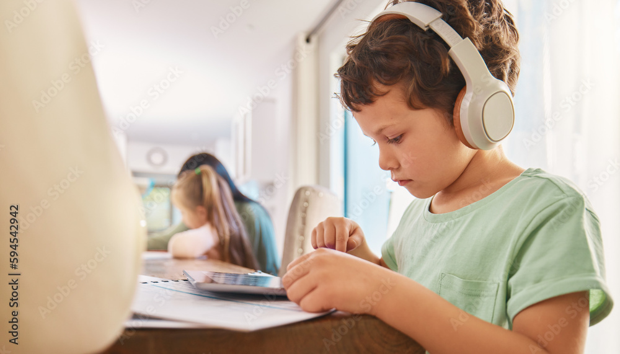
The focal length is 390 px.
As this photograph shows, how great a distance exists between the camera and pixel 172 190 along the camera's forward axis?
8.23 ft

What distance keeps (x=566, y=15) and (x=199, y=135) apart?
5.88m

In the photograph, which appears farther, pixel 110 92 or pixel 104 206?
pixel 110 92

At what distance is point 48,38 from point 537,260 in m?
0.53

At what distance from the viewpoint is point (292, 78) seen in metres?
3.21

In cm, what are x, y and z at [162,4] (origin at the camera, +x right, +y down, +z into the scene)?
(-96, -112, 254)

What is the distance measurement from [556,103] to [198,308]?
1.14 metres

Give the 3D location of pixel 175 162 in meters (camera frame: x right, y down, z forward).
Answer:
(-2.50, -0.28, 7.23)

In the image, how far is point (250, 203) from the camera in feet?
7.94

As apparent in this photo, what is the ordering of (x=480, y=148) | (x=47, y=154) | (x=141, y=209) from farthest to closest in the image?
1. (x=480, y=148)
2. (x=141, y=209)
3. (x=47, y=154)

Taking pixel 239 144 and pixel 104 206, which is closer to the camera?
pixel 104 206

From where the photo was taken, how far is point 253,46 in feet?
10.5

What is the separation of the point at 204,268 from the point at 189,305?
2.98 feet

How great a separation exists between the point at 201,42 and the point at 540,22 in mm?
2522

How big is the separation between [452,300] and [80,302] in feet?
1.71

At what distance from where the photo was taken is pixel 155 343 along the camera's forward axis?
281 millimetres

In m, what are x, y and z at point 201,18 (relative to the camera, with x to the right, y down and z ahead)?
(-0.76, -1.11, 2.73)

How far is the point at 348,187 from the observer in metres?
2.71

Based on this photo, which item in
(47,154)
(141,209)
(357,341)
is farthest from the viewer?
(357,341)

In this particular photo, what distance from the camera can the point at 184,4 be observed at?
2547 mm

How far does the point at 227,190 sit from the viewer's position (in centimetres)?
230

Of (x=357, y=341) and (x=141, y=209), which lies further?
(x=357, y=341)

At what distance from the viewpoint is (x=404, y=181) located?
28.0 inches
